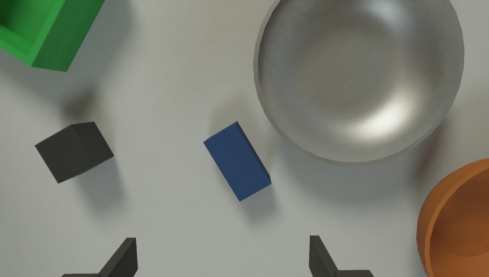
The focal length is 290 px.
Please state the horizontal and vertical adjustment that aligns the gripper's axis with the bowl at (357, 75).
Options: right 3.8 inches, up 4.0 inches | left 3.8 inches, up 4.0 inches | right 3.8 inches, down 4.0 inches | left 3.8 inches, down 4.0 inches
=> right 3.8 inches, up 4.0 inches
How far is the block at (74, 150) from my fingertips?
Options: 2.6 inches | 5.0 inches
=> 5.0 inches
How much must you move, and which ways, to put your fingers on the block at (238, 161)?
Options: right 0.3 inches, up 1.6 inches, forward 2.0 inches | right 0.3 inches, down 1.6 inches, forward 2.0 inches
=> right 0.3 inches, up 1.6 inches, forward 2.0 inches
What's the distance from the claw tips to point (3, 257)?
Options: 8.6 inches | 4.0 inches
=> 8.6 inches
